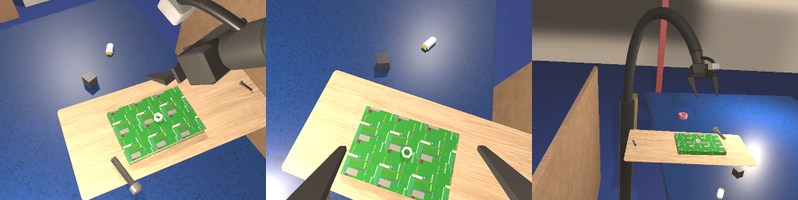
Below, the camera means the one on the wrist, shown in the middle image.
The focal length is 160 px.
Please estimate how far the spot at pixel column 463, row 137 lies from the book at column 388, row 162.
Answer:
16.8 cm.
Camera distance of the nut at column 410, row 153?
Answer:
29.6 cm.
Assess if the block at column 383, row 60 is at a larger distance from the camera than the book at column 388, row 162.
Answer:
Yes.
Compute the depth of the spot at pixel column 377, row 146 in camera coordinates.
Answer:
30.9 cm.
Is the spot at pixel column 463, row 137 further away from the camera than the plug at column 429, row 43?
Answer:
No.
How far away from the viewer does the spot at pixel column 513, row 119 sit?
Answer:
75.8 cm.
